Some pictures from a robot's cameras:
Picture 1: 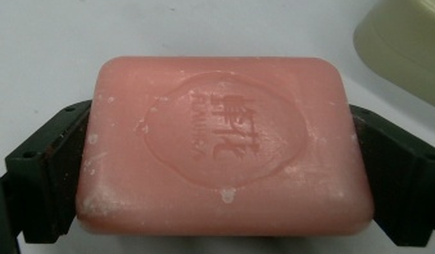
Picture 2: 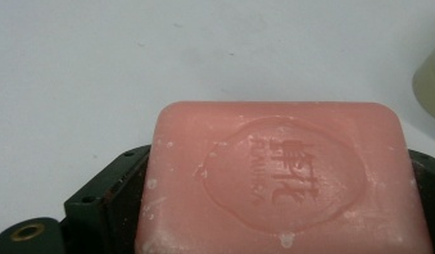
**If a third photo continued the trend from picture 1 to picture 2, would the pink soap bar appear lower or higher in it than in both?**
lower

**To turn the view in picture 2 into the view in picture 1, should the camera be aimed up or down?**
down

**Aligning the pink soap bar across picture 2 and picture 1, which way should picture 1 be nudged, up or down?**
down

